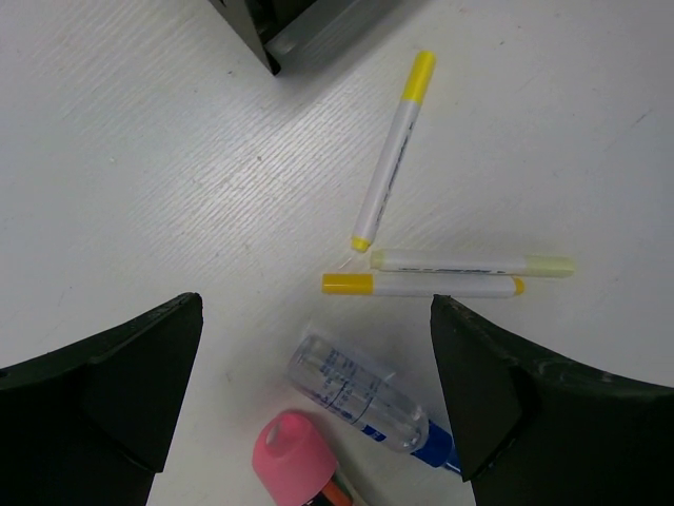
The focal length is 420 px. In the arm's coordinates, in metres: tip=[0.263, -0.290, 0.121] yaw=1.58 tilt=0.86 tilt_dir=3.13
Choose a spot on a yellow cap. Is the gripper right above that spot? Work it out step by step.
Yellow cap: pixel (335, 284)
Spot straight below the gripper: (317, 279)
Error right in the picture ≈ 0.011 m
Error up in the picture ≈ -0.003 m
Picture right, in the arm's axes = (cos(yaw), sin(yaw)) = (cos(1.58), sin(1.58)) = (-0.009, 1.000)
Picture up, in the arm's axes = (-sin(yaw), cos(yaw)) = (-1.000, -0.009)
Move = error right * picture right + error up * picture up = 0.011 * (-0.009, 1.000) + (-0.003) * (-1.000, -0.009) = (0.003, 0.011) m
Goal = tip + move = (0.263, -0.290) + (0.003, 0.011) = (0.266, -0.279) m
Length of the move = sqrt(0.003^2 + 0.011^2) = 0.011 m
Lined up (within 0.02 m)? 0.011 < 0.02, so yes
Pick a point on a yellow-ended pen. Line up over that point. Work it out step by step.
Yellow-ended pen: pixel (392, 155)
Spot straight below the gripper: (317, 279)
Error right in the picture ≈ 0.046 m
Error up in the picture ≈ 0.075 m
Picture right, in the arm's axes = (cos(yaw), sin(yaw)) = (cos(1.58), sin(1.58)) = (-0.009, 1.000)
Picture up, in the arm's axes = (-sin(yaw), cos(yaw)) = (-1.000, -0.009)
Move = error right * picture right + error up * picture up = 0.046 * (-0.009, 1.000) + 0.075 * (-1.000, -0.009) = (-0.075, 0.045) m
Goal = tip + move = (0.263, -0.290) + (-0.075, 0.045) = (0.188, -0.245) m
Length of the move = sqrt((-0.075)^2 + 0.045^2) = 0.087 m
Lined up before the move (within 0.02 m)? 0.087 >= 0.02, so no
